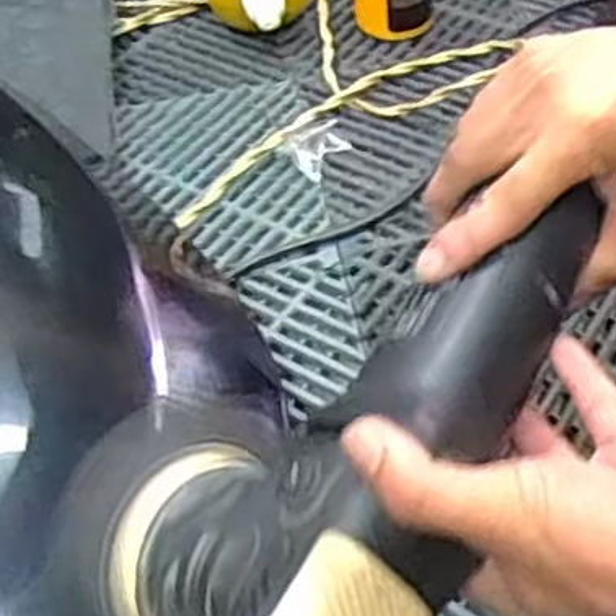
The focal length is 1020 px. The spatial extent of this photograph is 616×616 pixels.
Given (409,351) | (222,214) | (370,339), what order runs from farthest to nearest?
(222,214) → (370,339) → (409,351)

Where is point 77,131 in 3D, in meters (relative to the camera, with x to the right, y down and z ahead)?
(-0.163, -0.126, 0.733)

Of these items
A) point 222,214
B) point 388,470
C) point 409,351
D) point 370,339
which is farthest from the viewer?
point 222,214

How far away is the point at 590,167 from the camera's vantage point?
0.40 meters

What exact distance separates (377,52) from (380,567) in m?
0.54

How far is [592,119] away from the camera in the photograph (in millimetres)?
389

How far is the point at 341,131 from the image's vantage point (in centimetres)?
72.5

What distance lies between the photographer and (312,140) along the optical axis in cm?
71.2

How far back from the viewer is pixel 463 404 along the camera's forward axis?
1.275ft

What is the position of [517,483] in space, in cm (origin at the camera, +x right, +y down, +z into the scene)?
(6.6, 5.5, 32.4)

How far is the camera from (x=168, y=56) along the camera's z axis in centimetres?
81.9

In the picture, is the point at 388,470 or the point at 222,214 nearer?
the point at 388,470

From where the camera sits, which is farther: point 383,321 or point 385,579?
point 383,321

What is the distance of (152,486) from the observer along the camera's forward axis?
16.70 inches

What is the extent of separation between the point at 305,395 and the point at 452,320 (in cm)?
21.6

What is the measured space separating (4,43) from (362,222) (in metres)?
0.35

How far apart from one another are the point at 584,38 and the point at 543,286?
114 millimetres

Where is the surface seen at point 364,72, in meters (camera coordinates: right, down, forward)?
(0.043, -0.181, 0.775)

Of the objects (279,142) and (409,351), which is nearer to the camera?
(409,351)

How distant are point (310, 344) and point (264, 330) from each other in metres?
0.03

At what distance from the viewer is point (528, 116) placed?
41.2 centimetres

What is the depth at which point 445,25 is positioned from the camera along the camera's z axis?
0.81m

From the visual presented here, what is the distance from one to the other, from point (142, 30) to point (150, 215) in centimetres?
22.0
